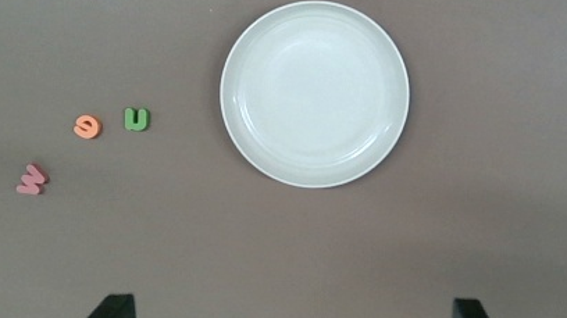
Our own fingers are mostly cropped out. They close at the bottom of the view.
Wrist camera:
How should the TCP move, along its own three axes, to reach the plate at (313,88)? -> Left: 0.8 cm, up: 3.9 cm, forward: 42.6 cm
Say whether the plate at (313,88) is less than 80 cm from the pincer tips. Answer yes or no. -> Yes
